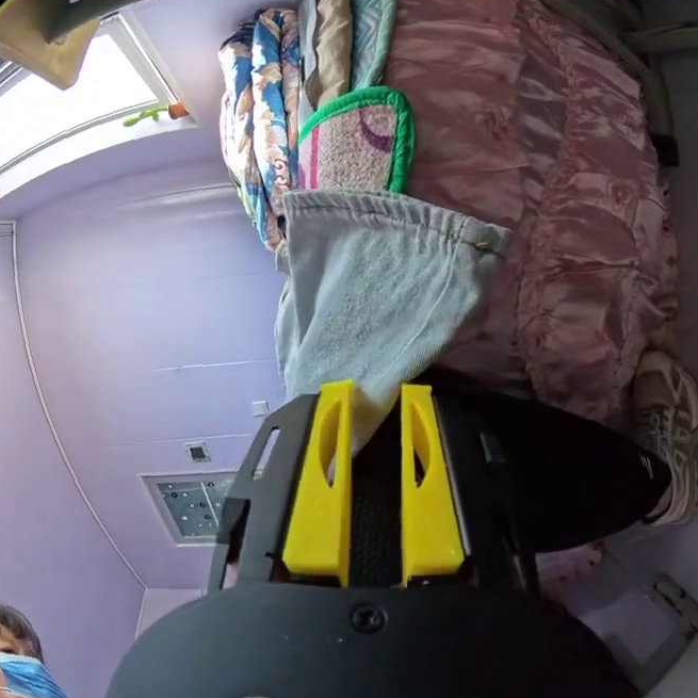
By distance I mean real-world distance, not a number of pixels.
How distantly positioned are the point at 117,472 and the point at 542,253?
9.029 ft

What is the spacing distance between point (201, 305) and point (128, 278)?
1.733ft

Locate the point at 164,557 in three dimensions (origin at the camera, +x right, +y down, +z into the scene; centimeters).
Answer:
(-180.5, 188.5, 211.0)

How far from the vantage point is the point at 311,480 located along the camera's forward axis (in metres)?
0.08

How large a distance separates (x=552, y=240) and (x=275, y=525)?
12.45 inches

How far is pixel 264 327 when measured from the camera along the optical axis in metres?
1.80

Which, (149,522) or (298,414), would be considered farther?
(149,522)

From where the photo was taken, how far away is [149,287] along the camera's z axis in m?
1.62

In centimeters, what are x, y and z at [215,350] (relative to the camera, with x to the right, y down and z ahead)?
(-82.5, -0.8, 178.1)

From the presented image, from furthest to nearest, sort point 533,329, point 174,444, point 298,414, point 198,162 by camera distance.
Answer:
point 174,444
point 198,162
point 533,329
point 298,414

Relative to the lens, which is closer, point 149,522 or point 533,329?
point 533,329

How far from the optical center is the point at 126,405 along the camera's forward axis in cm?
174.2

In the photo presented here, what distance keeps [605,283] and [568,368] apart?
0.353ft

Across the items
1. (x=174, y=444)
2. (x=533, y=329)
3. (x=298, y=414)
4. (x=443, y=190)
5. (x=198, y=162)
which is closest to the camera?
(x=298, y=414)

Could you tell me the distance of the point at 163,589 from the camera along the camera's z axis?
2.17m

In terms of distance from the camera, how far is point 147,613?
1.88 meters

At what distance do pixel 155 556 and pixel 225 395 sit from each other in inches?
76.61

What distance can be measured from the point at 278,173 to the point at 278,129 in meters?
0.10

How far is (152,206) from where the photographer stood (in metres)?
1.50

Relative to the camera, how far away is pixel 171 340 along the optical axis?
1.71m

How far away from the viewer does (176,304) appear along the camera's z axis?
167.1 centimetres

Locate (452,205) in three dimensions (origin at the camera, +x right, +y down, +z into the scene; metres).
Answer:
(0.084, -0.122, 0.230)

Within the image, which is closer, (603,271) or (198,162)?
(603,271)
